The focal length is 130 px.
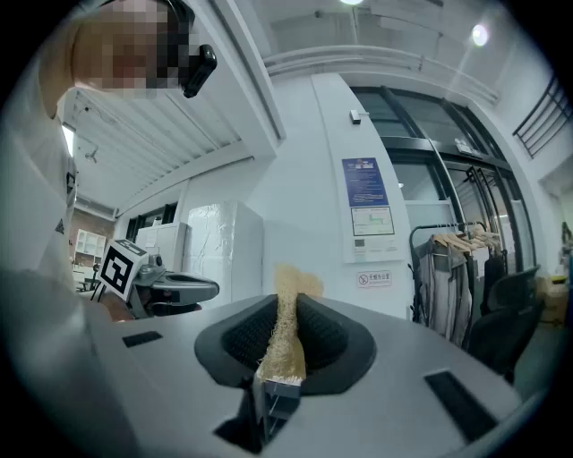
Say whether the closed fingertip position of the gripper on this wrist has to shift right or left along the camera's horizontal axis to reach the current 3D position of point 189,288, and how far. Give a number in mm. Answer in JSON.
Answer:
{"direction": "left", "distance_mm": 140}

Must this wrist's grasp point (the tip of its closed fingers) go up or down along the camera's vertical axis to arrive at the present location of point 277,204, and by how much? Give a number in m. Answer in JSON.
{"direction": "up", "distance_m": 0.252}

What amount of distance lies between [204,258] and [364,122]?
5.951 feet

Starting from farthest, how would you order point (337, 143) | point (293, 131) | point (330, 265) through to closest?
point (293, 131) → point (337, 143) → point (330, 265)

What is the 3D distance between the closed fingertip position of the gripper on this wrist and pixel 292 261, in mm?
878

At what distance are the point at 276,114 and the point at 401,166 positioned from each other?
148.7 cm

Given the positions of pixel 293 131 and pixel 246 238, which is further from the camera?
pixel 293 131

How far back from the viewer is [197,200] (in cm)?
138.5

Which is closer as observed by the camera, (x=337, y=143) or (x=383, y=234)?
(x=383, y=234)

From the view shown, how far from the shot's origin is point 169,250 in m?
0.715

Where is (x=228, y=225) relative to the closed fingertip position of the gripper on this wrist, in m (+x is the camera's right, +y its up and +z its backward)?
(-0.320, 0.067, -0.604)

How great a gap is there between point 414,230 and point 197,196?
6.898ft

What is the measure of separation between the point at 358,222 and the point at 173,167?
8.059ft

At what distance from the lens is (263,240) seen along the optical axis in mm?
1054

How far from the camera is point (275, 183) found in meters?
1.159

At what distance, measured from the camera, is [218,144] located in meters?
1.323

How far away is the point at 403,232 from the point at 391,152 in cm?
105.2

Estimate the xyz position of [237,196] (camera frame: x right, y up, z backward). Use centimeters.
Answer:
(-48.1, 30.8, -123.2)

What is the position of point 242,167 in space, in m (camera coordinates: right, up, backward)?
(-0.486, 0.646, -1.324)

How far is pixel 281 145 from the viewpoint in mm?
1263

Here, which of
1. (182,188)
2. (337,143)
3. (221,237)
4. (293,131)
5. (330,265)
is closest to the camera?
(221,237)

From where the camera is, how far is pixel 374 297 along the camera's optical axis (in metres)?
0.754

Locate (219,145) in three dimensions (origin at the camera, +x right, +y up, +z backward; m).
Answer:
(-0.795, 0.972, -1.336)

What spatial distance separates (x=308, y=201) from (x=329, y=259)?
46.9 centimetres

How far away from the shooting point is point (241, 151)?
4.245 ft

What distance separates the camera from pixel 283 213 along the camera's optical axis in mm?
1071

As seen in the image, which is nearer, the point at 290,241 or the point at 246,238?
the point at 246,238
